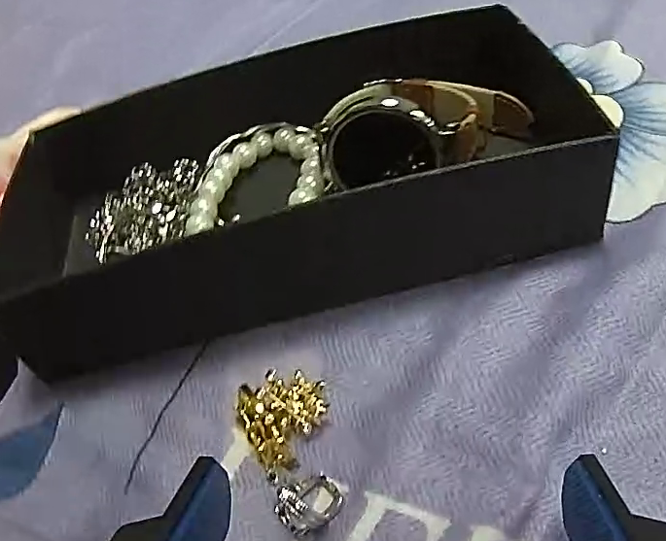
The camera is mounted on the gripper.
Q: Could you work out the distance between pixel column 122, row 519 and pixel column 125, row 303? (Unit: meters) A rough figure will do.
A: Close to 0.06 meters.
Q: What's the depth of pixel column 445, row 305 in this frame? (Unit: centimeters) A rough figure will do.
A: The depth is 17 centimeters.
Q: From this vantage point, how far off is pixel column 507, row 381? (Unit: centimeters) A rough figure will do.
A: Its depth is about 15 centimeters.
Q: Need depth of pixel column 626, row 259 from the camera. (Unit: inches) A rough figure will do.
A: The camera is 6 inches from pixel column 626, row 259.
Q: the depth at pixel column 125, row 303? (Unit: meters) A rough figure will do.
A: It's roughly 0.17 meters from the lens.
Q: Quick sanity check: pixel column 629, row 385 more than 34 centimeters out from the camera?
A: nope
